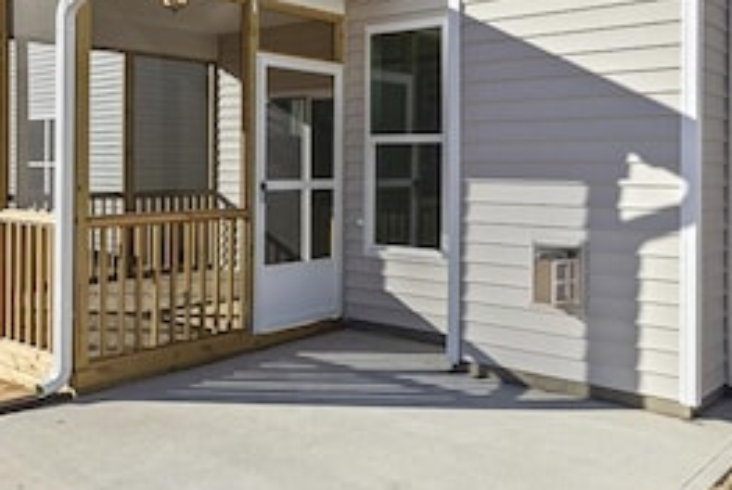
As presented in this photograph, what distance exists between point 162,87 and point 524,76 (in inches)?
306

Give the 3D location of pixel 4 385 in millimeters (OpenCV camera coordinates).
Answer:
(-2372, 916, 5685)

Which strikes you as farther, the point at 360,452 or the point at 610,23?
the point at 610,23

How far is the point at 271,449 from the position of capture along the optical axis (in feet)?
14.1

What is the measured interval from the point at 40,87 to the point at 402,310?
968 centimetres

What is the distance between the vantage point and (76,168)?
5.24m

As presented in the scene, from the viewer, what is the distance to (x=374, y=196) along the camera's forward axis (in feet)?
22.8

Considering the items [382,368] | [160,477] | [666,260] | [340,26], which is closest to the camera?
[160,477]

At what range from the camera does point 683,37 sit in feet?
15.5

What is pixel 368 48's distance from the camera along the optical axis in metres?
6.90

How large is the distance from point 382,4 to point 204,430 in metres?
3.76

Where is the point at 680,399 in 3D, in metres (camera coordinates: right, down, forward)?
(1.76, 0.86, 4.84)

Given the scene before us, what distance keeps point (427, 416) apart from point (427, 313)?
1.79 meters

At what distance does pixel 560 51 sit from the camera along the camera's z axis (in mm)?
5263

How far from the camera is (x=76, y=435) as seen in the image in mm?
4556

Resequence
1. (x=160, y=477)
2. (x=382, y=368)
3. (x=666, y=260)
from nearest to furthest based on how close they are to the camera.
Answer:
(x=160, y=477) → (x=666, y=260) → (x=382, y=368)

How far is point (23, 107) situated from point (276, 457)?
684 centimetres

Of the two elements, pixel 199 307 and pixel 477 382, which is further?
pixel 199 307

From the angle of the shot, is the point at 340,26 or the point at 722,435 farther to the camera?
the point at 340,26

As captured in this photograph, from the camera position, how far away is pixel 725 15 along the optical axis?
5015 mm

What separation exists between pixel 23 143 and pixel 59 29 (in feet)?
23.7

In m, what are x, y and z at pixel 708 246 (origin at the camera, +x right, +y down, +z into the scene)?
(1.94, 0.00, 4.89)

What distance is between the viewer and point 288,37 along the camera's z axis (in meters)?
7.42
